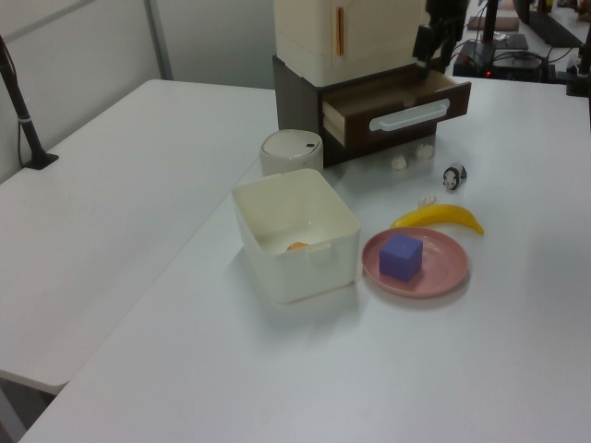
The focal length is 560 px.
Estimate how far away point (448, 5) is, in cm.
100.0
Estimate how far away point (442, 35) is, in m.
1.040
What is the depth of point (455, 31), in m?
1.076
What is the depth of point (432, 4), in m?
1.016
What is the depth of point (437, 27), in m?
1.026
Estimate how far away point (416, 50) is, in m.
1.040
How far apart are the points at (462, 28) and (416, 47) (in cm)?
13.7
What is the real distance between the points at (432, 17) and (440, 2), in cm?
3.2
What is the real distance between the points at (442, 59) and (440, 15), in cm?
13.6
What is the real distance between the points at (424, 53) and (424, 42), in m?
0.019
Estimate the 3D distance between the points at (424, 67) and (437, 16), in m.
0.094
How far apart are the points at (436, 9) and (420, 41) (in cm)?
6.1
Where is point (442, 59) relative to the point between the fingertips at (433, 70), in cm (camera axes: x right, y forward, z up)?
2.4, 2.4, 2.9
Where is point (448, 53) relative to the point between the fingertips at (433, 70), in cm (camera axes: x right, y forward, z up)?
3.2, 1.0, 3.8
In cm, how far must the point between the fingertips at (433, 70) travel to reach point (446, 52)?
5.0
